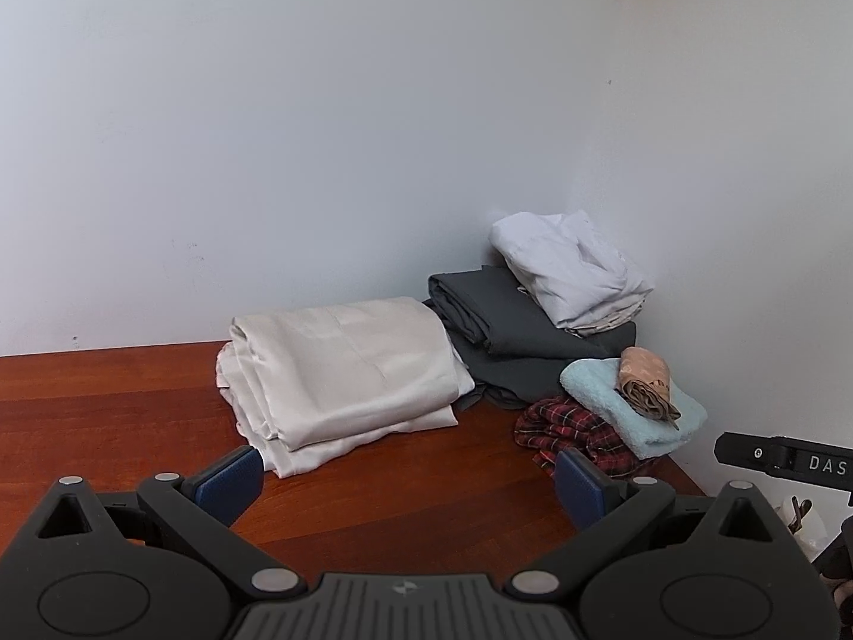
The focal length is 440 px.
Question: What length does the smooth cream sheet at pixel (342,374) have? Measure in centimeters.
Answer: Looks like 28.2 centimeters.

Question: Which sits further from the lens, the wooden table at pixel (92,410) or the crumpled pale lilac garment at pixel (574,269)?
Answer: The farther one is the crumpled pale lilac garment.

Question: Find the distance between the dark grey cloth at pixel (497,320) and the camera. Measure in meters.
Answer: It's about 0.559 meters away.

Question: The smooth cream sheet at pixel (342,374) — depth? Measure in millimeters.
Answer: Roughly 507 millimeters.

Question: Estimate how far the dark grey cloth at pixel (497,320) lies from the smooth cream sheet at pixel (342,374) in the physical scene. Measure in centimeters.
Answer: Looks like 20.7 centimeters.

